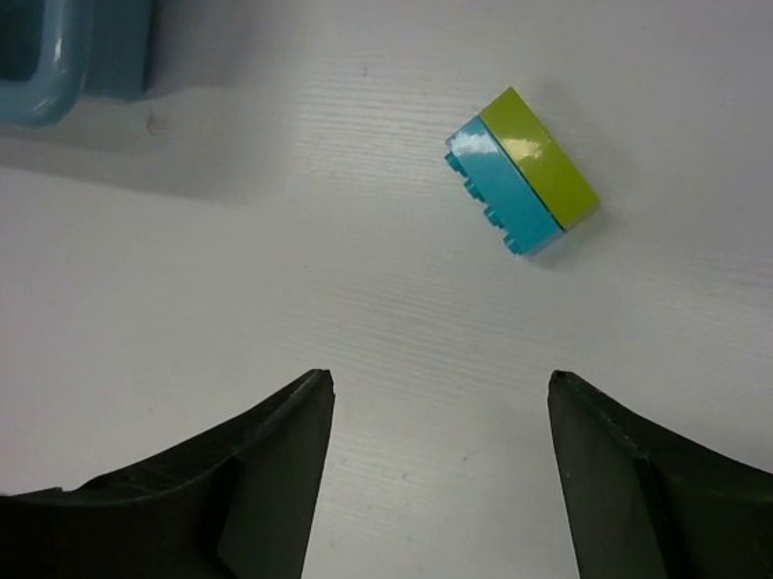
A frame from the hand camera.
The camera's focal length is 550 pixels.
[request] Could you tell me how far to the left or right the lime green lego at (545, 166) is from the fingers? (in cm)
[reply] About 5 centimetres right.
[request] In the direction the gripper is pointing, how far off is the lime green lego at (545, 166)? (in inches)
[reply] 5 inches.
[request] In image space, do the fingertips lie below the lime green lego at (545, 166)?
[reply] Yes.
